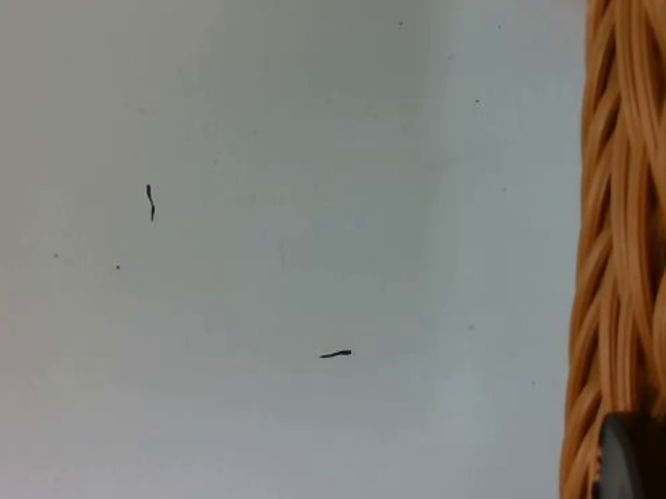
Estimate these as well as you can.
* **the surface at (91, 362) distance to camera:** 31.6cm
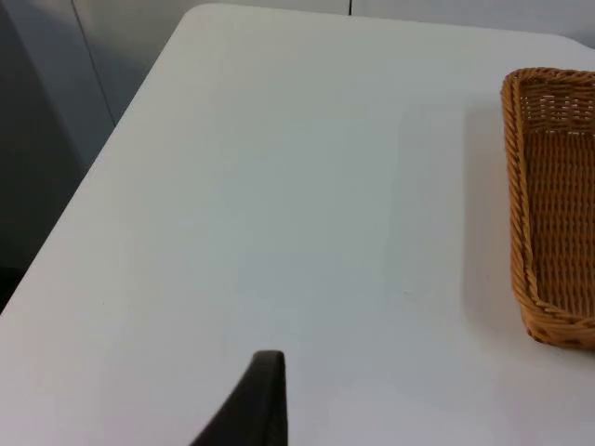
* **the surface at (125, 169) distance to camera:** 55.8cm
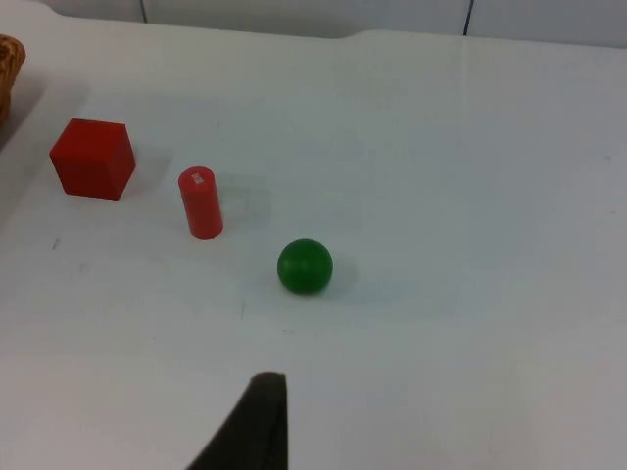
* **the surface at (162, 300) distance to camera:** 46.8cm
